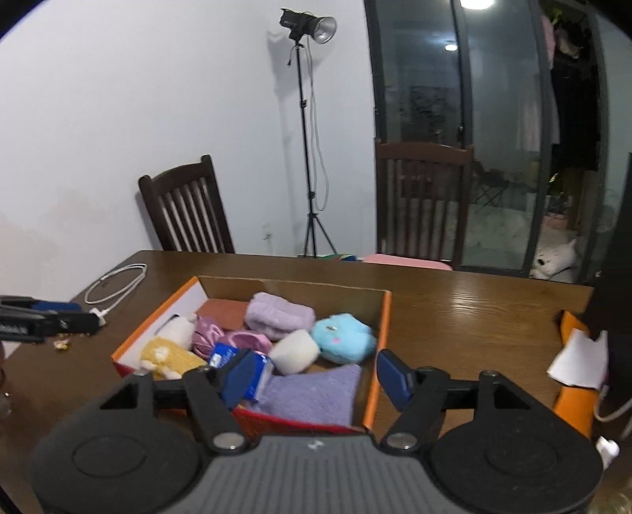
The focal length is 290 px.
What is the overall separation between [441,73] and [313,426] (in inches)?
78.80

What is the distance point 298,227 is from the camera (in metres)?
2.097

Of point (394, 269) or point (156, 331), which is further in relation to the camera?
point (394, 269)

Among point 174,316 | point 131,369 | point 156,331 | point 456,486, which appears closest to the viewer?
point 456,486

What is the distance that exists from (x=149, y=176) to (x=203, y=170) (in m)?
0.314

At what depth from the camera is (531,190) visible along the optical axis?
154.9 cm

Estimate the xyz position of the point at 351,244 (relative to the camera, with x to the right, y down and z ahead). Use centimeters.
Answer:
(24.3, -28.8, 205.1)

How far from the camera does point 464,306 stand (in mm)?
463

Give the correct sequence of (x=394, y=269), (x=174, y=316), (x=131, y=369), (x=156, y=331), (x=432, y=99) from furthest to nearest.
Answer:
(x=432, y=99) > (x=394, y=269) > (x=174, y=316) > (x=156, y=331) > (x=131, y=369)

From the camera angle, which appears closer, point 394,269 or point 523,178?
point 394,269

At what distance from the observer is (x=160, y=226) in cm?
84.5

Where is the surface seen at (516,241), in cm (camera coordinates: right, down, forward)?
(147.5, -32.9, 178.8)

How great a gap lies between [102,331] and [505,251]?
7.644 feet

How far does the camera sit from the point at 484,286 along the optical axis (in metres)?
0.509

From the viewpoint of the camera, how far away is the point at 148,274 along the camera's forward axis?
677 millimetres

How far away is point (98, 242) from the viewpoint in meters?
0.688

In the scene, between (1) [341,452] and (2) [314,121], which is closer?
(1) [341,452]

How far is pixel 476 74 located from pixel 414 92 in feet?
1.472

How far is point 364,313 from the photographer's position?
0.428 m

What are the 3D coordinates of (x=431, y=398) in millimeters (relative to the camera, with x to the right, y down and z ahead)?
(34, 33, 78)

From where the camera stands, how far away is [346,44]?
4.379ft

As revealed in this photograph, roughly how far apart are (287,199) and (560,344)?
1854mm

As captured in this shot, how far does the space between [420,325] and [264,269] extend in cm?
35.8
